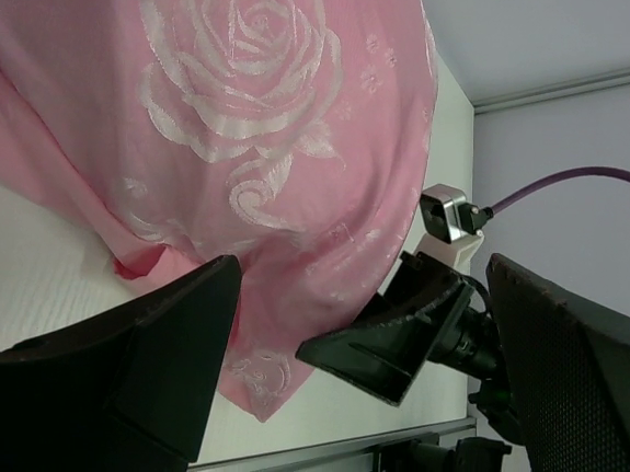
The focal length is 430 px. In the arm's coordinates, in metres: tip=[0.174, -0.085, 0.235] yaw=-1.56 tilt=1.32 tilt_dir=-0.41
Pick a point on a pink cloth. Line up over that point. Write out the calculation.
Pink cloth: at (208, 102)
Spot straight below the gripper: (61, 280)
Gap right in the image ≈ -0.012 m (as if seen from straight overhead; perspective puts the point's pixel right of the landing spot)
Gap up in the image ≈ 0.077 m
Image right, in the arm's axes = (cos(yaw), sin(yaw)) = (cos(-1.56), sin(-1.56)) = (0.011, -1.000)
Image up, in the arm's axes = (-sin(yaw), cos(yaw)) = (1.000, 0.011)
Move = gap right · image right + gap up · image up = -0.012 · (0.011, -1.000) + 0.077 · (1.000, 0.011) = (0.077, 0.013) m
New position = tip + move = (0.174, -0.085) + (0.077, 0.013) = (0.251, -0.072) m
Length of the move = √(0.077² + 0.013²) = 0.078 m
Lined up before the move (within 0.02 m)? 0.078 ≥ 0.02, so no
